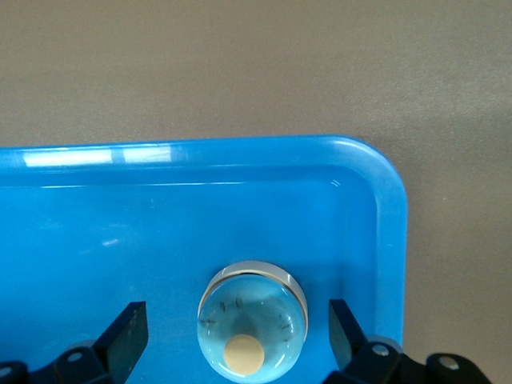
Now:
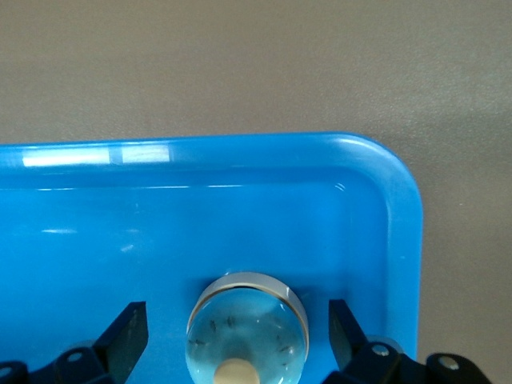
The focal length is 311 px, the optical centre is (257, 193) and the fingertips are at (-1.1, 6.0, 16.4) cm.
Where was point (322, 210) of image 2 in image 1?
[318, 204]
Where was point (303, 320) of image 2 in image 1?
[303, 303]
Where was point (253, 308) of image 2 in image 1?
[258, 292]
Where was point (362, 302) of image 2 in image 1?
[355, 288]
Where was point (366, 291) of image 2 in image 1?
[358, 278]
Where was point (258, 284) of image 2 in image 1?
[262, 271]
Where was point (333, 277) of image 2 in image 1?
[328, 264]
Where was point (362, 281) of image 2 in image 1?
[355, 268]
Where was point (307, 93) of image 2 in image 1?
[306, 99]
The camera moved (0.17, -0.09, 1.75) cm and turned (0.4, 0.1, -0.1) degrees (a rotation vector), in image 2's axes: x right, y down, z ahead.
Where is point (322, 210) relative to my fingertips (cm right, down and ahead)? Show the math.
In image 1: (318, 204)
Lens distortion: small
Corrected for the turn = (318, 204) rotated by (-0.4, -0.1, 0.1) degrees = (317, 206)
Parallax in x = 317 - 322 = -5 px, too small to triangulate
Estimated depth: about 15.6 cm
Right of the camera = (x - centre x) * depth / focal length = (322 - 257) * 15.6 / 311 = 3.3 cm
Down from the camera = (y - centre y) * depth / focal length = (210 - 193) * 15.6 / 311 = 0.9 cm
Offset = (right, down, depth) - fingertips = (3.3, 0.9, 15.6) - (-1.1, 6.0, 16.4) = (4.4, -5.1, -0.8) cm
Between the fingers? no
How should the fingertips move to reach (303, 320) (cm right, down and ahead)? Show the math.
In image 1: (303, 303)
Lens distortion: small
Corrected for the turn = (303, 303) rotated by (-0.4, -0.1, 0.1) degrees = (302, 306)
Parallax in y = 306 - 320 = -14 px
Pixels from centre = 306 - 193 = 113 px
Depth = (focal length * move down - pixels from centre * move ahead) / parallax = (311 * (-0.09) - 113 * 1.75) / (-14) = (-27.99 - 197.75) / (-14) = -225.74 / (-14) = 16.1 cm
Right of the camera = (x - centre x) * depth / focal length = (303 - 257) * 16.1 / 311 = 2.4 cm
Down from the camera = (y - centre y) * depth / focal length = (320 - 193) * 16.1 / 311 = 6.6 cm
Offset = (right, down, depth) - fingertips = (2.4, 6.6, 16.1) - (-1.1, 6.0, 16.4) = (3.5, 0.6, -0.3) cm
Between the fingers? maybe
